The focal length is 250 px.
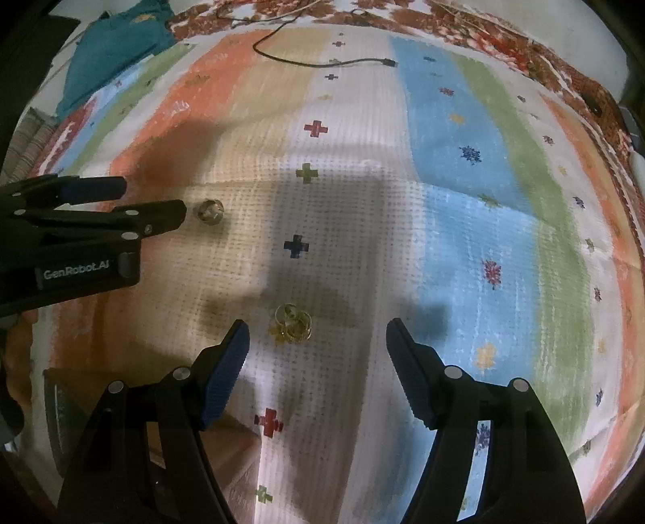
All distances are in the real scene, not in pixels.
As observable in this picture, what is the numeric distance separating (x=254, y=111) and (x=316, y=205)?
0.137m

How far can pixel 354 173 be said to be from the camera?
170 mm

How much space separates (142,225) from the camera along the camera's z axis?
9.3cm

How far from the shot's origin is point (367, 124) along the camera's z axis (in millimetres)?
195

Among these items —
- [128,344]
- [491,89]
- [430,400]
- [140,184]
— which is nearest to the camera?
[430,400]

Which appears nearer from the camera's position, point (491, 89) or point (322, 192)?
point (322, 192)

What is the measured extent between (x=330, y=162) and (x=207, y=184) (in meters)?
0.100

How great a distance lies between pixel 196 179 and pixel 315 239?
0.119 m

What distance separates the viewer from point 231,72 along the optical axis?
244 millimetres

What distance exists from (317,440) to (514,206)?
0.231 m

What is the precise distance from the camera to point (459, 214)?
15.5 centimetres

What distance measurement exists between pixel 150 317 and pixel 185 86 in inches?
12.28

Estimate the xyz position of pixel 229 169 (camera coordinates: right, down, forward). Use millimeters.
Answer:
(-75, -77, 182)

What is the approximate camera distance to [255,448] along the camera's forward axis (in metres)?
0.112

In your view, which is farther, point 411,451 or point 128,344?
point 128,344

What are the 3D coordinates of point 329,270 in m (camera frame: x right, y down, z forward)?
(0.005, 0.004, 0.153)

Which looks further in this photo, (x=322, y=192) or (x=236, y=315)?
(x=322, y=192)

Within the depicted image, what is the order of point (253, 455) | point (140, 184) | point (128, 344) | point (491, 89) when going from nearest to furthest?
point (253, 455) < point (128, 344) < point (140, 184) < point (491, 89)

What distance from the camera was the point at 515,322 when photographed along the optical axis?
0.135m

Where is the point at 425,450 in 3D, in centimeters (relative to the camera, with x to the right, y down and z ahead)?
(6.3, 11.4, 10.9)

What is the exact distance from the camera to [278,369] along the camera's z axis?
134 mm

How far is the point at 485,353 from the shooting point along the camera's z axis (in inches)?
5.12

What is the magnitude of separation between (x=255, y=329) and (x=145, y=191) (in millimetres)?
170
